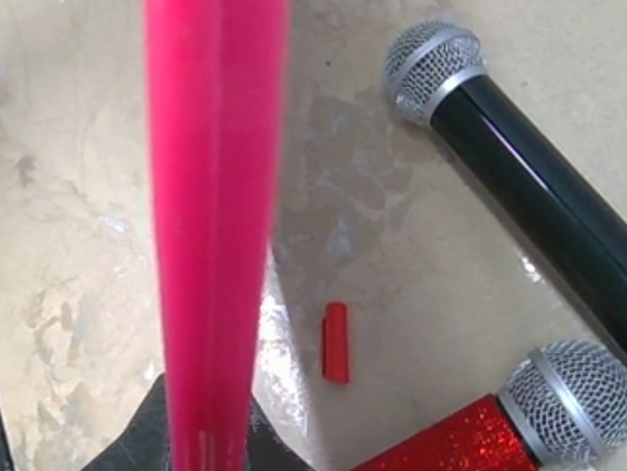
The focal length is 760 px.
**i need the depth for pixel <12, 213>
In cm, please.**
49.9 cm.

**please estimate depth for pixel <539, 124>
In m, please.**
0.398 m.

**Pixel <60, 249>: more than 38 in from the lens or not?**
No.

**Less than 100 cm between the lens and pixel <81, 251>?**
Yes.

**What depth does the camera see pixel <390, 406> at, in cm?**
37.3 cm.

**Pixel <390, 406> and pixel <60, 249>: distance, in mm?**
236 mm.

